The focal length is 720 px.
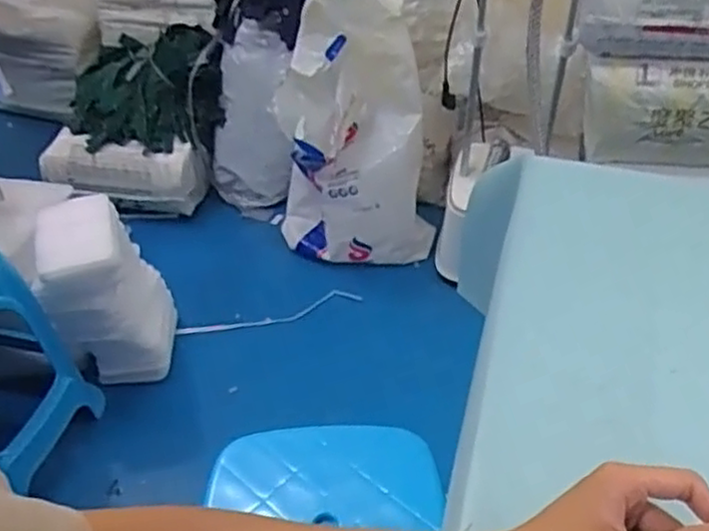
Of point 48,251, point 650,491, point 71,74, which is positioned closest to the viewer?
point 650,491

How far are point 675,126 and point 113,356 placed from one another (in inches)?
48.31

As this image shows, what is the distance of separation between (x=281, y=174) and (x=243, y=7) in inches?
16.76

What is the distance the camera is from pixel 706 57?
1.371 m

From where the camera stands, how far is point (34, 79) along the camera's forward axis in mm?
2242

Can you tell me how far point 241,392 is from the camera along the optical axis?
1.562 m

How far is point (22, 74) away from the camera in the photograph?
2.251 m

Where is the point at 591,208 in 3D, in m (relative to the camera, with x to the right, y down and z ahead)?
(0.230, -0.054, 0.682)

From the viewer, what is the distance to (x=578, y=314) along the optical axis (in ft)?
1.979

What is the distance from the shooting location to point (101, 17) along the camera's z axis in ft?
7.103

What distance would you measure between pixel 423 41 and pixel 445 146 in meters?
0.280

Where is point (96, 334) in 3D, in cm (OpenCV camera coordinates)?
(-49.9, 13.7, 142.6)

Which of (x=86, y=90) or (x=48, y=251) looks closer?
(x=48, y=251)

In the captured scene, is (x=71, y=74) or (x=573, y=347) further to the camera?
(x=71, y=74)

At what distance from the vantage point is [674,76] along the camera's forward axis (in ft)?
4.575

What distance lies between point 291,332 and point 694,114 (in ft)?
3.202

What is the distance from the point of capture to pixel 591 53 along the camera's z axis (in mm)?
1464

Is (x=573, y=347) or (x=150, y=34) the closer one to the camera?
(x=573, y=347)

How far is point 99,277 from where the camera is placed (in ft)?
4.275

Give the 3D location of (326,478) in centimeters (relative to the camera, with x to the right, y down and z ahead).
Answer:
(-3.4, 26.4, 86.8)

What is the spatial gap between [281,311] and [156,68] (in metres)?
0.752

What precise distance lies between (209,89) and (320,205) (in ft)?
1.404

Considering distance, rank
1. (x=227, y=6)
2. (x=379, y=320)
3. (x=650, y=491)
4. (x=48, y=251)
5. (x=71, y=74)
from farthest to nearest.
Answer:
(x=71, y=74)
(x=227, y=6)
(x=379, y=320)
(x=48, y=251)
(x=650, y=491)
